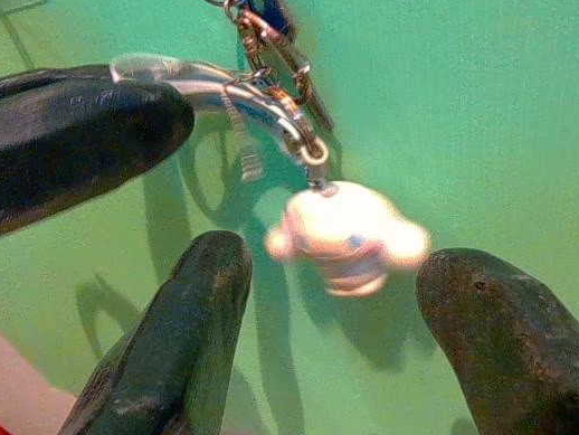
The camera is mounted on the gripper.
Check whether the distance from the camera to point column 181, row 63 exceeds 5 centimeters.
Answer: Yes
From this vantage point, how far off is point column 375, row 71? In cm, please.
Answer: 12.5
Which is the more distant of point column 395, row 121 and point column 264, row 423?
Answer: point column 264, row 423
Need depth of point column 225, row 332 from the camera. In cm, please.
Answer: 8.0
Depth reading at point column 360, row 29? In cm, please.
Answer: 12.0
